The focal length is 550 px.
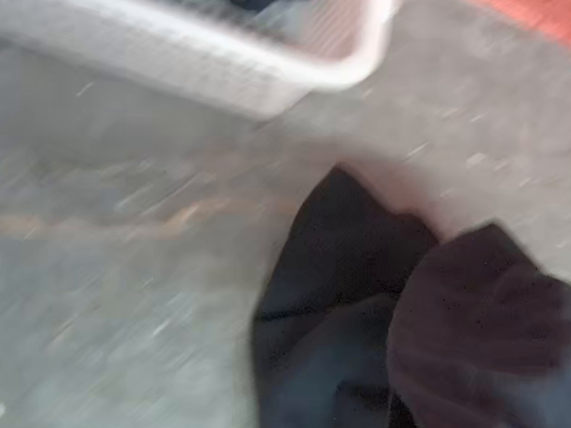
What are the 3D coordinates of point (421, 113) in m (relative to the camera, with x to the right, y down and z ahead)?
(0.110, -0.076, 0.436)

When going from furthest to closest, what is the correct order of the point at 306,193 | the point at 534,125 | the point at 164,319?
the point at 534,125 > the point at 306,193 > the point at 164,319

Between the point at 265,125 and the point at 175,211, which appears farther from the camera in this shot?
the point at 265,125

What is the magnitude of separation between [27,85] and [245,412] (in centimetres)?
21.4

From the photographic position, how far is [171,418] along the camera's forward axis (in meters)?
0.320

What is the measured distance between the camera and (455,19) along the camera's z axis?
0.485 meters

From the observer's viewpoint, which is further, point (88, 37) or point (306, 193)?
point (306, 193)

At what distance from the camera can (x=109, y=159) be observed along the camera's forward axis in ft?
1.213

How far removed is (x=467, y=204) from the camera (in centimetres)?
41.2

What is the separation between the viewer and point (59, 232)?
0.348 meters

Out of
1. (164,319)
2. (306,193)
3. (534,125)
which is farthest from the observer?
(534,125)

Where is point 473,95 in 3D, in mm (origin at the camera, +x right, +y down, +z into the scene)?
(161, -96, 456)

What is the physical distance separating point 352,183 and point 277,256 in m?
0.068

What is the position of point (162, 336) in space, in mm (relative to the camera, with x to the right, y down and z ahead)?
(-61, 63, 336)

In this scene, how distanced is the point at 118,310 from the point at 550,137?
0.360 meters

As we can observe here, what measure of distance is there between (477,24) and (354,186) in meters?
0.226

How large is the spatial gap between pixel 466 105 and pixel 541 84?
9.6 centimetres

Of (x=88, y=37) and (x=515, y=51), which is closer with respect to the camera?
(x=88, y=37)

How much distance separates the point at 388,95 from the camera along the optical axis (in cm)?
43.5

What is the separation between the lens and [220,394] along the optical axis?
329 millimetres

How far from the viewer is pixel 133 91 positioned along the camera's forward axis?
1.279 ft

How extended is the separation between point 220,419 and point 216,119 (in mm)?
177

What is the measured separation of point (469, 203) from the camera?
16.25 inches
